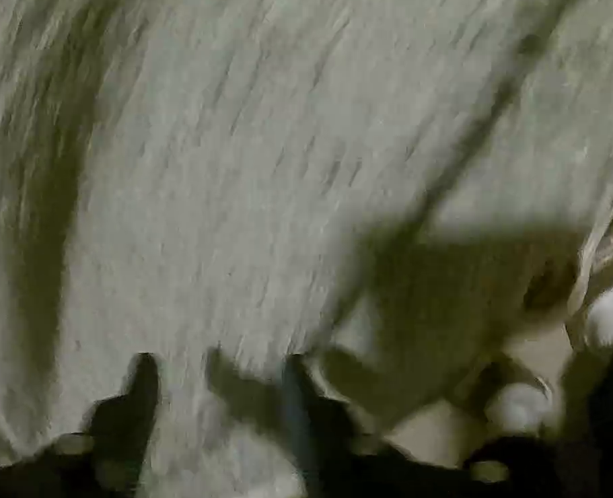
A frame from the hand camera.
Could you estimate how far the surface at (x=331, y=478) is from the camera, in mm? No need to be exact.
74
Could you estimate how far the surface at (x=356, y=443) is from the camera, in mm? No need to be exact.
83
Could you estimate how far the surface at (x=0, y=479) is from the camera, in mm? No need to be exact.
57
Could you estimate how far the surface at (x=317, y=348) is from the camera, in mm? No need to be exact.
127
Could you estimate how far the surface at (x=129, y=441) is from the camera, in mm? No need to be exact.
81
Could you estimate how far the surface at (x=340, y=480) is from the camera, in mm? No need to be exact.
73
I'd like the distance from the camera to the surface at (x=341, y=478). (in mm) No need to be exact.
74
